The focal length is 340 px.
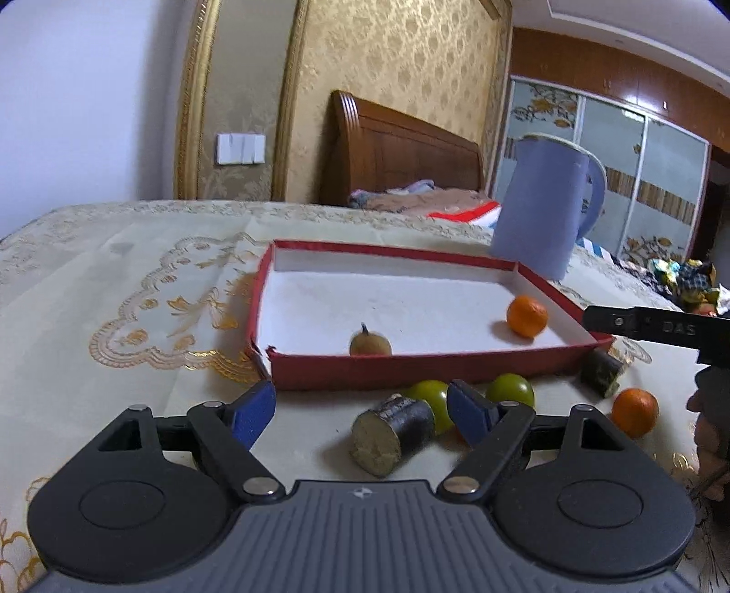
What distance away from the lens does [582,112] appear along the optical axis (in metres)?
2.633

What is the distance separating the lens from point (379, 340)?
0.229m

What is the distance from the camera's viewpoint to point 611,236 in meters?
2.838

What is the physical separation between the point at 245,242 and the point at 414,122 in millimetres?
1542

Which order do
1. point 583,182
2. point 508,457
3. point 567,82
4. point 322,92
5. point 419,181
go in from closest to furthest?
point 508,457 → point 583,182 → point 322,92 → point 419,181 → point 567,82

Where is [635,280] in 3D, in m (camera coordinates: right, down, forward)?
(0.697, -0.057, 0.663)

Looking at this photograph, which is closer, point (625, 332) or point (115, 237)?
point (625, 332)

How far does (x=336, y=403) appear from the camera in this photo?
20.4 centimetres

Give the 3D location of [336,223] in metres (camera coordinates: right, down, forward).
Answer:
(-0.044, -0.138, 0.578)

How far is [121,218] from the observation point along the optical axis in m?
0.473

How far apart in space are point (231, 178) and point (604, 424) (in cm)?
106.3

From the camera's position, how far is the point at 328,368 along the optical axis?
0.640 feet

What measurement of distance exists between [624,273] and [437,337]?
73.7 centimetres

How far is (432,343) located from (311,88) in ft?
3.864

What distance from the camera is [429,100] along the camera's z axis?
175.7 cm

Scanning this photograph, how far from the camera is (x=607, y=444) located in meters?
0.068

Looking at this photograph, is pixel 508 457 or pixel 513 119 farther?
pixel 513 119

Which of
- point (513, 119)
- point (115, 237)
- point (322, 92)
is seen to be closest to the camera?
point (115, 237)

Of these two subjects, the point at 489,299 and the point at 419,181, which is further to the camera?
the point at 419,181

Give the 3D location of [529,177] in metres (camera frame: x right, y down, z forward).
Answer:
(0.273, -0.204, 0.480)

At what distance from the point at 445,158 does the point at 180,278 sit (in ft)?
6.621

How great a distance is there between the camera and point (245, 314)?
0.273 meters

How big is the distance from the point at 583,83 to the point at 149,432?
13.521 feet
